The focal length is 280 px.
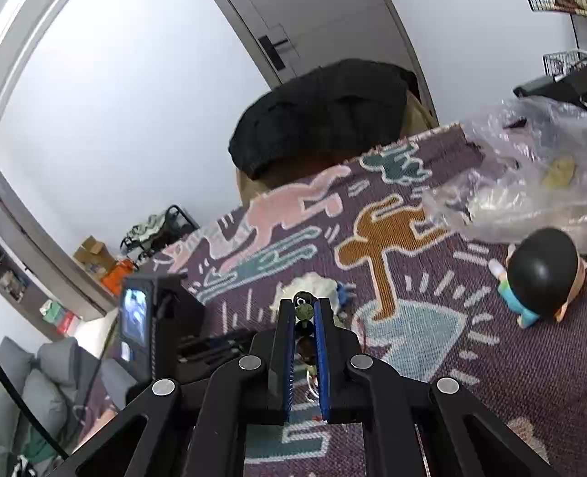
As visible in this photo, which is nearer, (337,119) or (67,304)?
(337,119)

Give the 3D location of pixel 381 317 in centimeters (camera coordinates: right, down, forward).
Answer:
(8.8, 7.9, 26.3)

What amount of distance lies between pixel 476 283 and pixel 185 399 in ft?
0.869

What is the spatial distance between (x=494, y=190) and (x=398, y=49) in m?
1.598

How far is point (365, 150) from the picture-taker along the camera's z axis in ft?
1.911

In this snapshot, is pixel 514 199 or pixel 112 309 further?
pixel 112 309

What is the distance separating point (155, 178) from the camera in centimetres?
183.0

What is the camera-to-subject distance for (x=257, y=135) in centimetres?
66.5

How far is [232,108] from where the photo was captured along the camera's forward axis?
1.561 m

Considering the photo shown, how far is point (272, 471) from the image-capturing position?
19.1 centimetres

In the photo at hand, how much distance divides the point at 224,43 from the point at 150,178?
1082mm

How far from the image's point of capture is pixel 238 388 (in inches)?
2.65

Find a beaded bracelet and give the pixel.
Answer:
(305, 311)

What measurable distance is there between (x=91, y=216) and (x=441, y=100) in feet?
9.196

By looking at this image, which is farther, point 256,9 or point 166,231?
point 166,231

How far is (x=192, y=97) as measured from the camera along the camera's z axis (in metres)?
1.500

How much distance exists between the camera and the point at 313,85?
62.4cm

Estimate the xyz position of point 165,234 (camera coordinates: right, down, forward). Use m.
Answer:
(-0.949, -0.027, 1.937)
